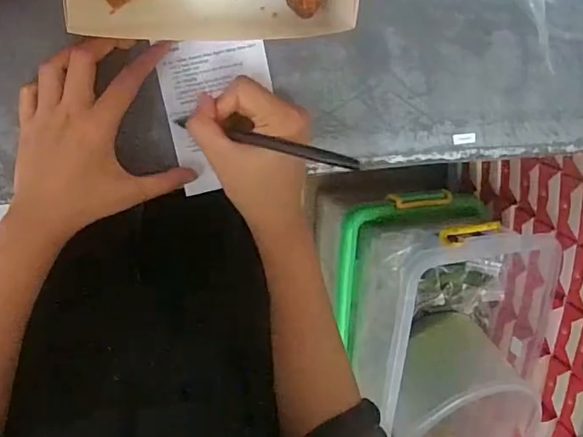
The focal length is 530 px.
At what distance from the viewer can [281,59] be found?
37.1cm

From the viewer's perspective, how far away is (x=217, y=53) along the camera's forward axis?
0.354 m

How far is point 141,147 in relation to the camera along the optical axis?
1.135 feet

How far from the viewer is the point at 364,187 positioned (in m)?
1.270

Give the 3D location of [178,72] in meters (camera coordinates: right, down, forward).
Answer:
(-0.077, -0.103, 0.351)

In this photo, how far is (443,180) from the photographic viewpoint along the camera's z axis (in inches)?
50.16

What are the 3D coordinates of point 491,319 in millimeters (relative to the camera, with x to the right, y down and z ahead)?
(464, 220, 1120)

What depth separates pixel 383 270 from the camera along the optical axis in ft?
3.143

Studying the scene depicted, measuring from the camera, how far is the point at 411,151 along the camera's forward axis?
16.79 inches

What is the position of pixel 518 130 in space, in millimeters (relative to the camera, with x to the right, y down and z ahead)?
(215, -82, 452)

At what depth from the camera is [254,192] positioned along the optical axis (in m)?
0.346

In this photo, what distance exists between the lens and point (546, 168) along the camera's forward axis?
937 mm
